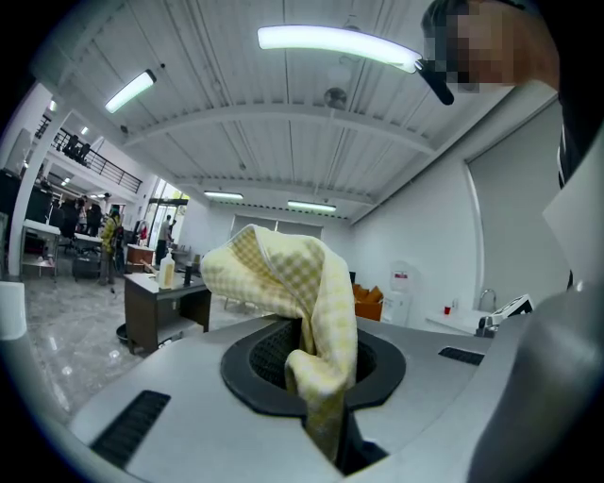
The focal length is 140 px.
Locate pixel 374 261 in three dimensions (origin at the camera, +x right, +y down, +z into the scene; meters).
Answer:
(1.655, 0.472, 3.144)

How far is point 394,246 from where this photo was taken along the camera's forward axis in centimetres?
244.2

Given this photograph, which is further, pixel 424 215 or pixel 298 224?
pixel 298 224

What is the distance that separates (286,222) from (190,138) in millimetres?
2988

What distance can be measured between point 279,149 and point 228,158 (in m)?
1.089

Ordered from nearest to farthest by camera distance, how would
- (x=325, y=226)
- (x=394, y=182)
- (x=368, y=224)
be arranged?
(x=394, y=182) < (x=368, y=224) < (x=325, y=226)

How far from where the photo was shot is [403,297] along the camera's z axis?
5.759 feet

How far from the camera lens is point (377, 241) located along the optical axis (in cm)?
310.7

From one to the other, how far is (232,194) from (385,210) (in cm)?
367.0

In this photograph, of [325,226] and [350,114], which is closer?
[350,114]

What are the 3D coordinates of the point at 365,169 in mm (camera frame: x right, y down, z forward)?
(1105, -1300, 2275)

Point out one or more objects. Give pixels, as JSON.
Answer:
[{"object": "clothing", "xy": [300, 292]}]

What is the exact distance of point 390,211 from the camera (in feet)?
8.972

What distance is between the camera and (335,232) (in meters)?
4.308

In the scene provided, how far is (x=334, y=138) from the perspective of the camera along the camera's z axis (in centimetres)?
174.4

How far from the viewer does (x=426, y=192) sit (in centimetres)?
172.6

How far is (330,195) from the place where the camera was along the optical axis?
3116mm

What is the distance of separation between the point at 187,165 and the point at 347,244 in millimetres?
4791
